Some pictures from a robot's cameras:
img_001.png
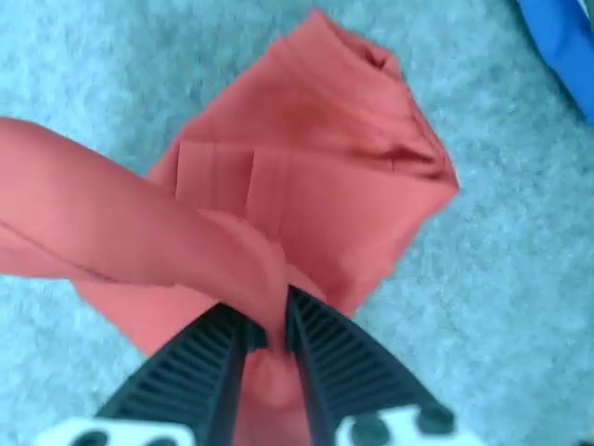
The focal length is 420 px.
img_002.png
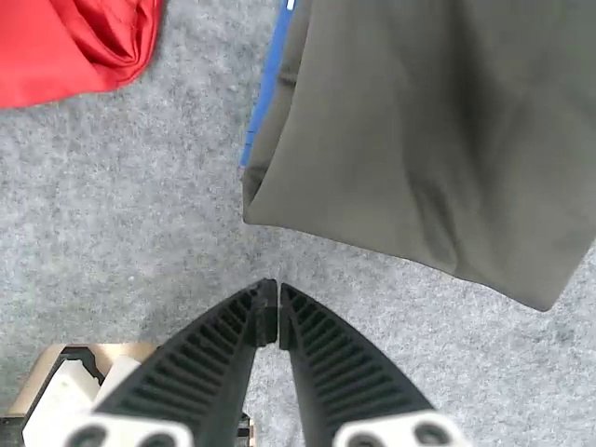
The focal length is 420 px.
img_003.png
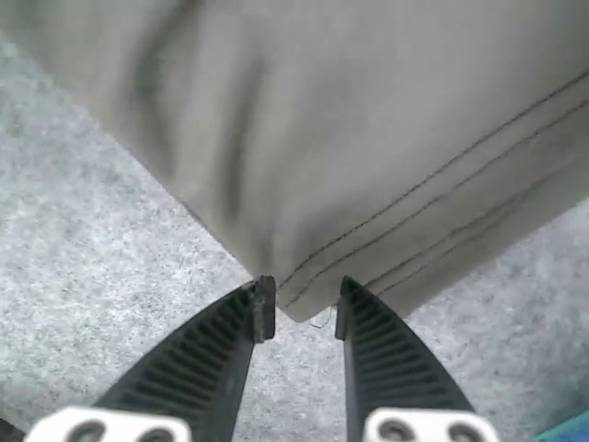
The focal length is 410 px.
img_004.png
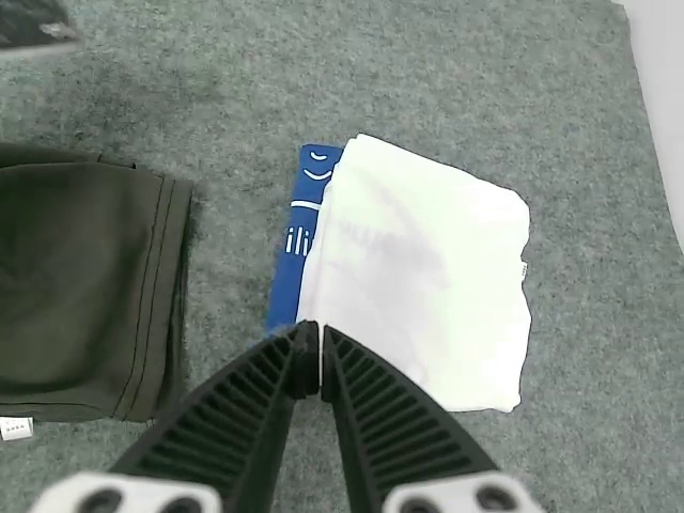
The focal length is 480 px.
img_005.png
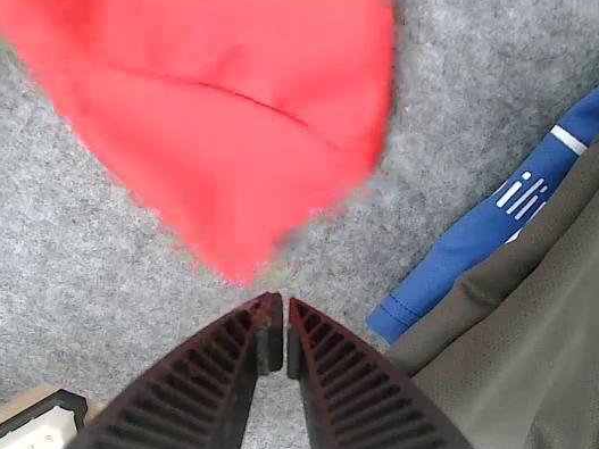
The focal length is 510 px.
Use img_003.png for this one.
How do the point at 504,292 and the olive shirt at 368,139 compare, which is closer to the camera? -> olive shirt at 368,139
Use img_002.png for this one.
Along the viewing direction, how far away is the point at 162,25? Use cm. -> 20.8
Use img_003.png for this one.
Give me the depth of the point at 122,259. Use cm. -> 16.1
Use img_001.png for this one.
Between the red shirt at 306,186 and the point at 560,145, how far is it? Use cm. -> 13.1
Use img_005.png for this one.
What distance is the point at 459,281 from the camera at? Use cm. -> 19.8
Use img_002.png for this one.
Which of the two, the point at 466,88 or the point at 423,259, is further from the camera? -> point at 423,259
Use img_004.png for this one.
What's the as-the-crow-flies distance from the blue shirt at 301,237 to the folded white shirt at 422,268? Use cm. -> 8.4
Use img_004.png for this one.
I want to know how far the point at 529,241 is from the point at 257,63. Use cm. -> 27.0
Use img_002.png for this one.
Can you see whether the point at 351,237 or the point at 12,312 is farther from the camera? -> point at 12,312
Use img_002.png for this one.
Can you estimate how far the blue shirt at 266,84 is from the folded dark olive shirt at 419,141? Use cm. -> 7.5
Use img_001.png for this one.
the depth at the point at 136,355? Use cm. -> 22.4
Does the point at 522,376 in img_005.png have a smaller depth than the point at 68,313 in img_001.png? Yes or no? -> Yes.
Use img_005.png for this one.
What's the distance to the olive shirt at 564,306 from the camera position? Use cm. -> 18.2
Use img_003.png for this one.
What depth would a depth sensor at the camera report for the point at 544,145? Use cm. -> 14.5
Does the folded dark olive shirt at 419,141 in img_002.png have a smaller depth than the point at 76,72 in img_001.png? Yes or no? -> Yes.
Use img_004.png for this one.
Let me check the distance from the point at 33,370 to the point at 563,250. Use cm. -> 40.6
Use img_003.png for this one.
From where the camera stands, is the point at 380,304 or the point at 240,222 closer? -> point at 380,304
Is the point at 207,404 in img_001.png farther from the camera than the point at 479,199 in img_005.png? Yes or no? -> No.
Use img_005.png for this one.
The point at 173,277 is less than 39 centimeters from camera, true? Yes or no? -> Yes.
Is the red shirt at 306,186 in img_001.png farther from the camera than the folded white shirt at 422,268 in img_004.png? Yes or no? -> No.
